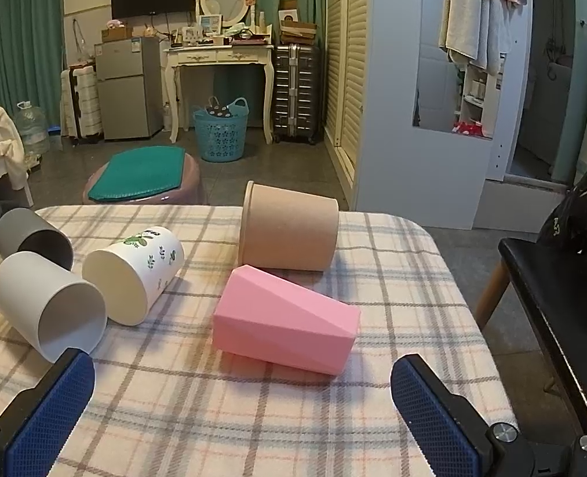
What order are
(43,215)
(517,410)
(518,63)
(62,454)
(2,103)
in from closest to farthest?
(62,454) → (43,215) → (517,410) → (518,63) → (2,103)

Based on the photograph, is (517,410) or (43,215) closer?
(43,215)

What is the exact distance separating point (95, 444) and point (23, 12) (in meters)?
3.87

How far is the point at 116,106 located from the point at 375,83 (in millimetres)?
2049

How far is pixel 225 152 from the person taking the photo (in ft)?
6.87

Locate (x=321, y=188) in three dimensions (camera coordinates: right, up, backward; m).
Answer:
(0.152, 0.264, -1.867)

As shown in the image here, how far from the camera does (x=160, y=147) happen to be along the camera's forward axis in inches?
33.12

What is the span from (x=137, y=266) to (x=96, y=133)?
2.81 metres

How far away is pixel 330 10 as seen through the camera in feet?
7.03

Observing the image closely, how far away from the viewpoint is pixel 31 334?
7.92 inches

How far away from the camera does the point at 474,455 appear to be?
2.39 inches

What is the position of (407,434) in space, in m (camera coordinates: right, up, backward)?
(0.083, -0.133, -0.211)

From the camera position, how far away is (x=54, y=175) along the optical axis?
1.94 meters

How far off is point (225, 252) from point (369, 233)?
0.586ft

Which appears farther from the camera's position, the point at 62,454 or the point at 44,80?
the point at 44,80

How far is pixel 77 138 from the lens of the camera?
250.3 cm

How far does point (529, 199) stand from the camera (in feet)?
4.95

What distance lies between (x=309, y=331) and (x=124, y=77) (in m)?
2.70

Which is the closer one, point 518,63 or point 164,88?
point 518,63

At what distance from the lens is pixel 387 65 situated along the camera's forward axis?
3.955 feet

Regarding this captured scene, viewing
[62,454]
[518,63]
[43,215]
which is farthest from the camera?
[518,63]

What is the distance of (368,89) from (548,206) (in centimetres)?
115.6

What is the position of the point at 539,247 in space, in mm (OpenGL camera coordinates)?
(493, -12, -587)
